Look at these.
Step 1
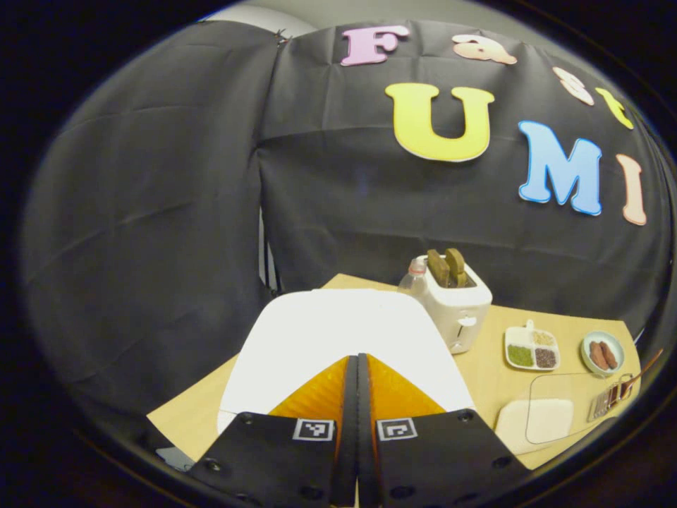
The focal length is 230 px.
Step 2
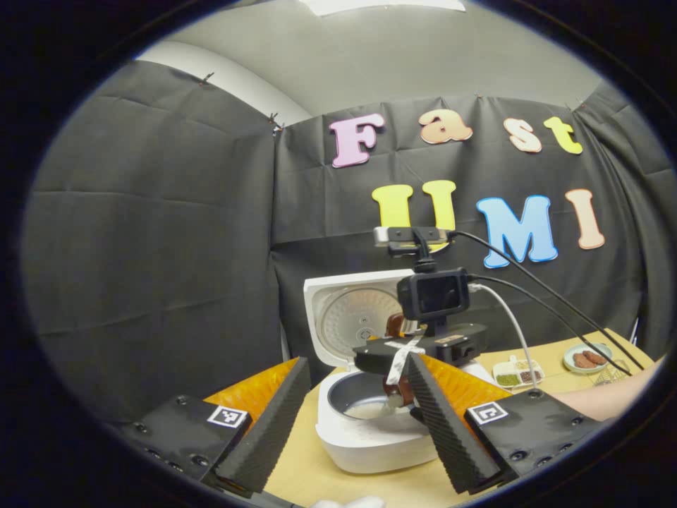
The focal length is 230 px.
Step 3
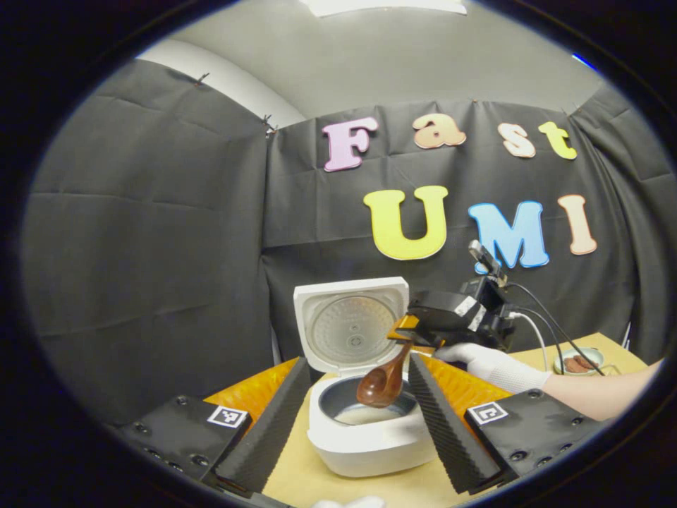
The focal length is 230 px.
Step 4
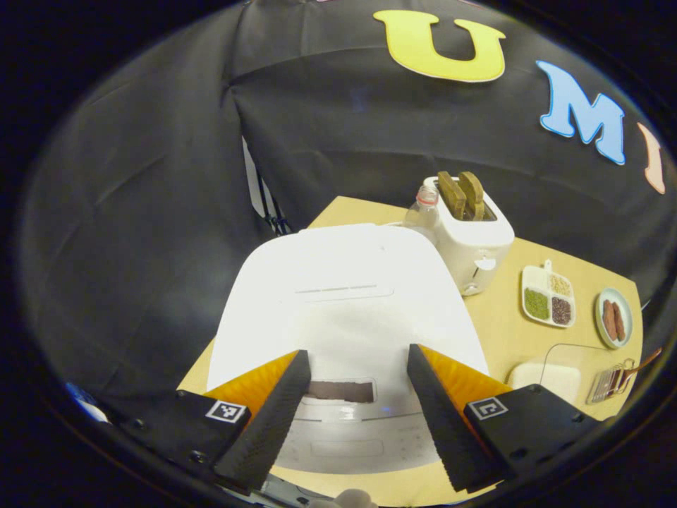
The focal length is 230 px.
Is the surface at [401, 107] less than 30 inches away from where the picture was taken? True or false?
true

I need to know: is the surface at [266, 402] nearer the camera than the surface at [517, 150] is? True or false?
true

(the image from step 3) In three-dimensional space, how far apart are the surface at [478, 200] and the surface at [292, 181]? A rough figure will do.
I get 35 inches.

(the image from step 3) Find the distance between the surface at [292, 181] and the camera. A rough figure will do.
Approximately 43 inches.

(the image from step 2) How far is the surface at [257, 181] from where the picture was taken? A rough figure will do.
41 inches, roughly.

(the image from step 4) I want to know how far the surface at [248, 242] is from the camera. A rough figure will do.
It's 34 inches away.

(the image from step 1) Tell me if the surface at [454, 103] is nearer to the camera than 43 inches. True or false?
true

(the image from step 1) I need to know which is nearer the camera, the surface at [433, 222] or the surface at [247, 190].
the surface at [433, 222]

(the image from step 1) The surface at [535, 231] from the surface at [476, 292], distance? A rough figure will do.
Best guess: 16 inches.

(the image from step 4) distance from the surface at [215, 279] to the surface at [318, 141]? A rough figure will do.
That's roughly 27 inches.

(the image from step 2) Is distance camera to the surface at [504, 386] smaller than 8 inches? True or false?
false

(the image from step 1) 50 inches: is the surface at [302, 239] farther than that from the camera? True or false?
false

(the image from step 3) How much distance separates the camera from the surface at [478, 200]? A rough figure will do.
About 32 inches.

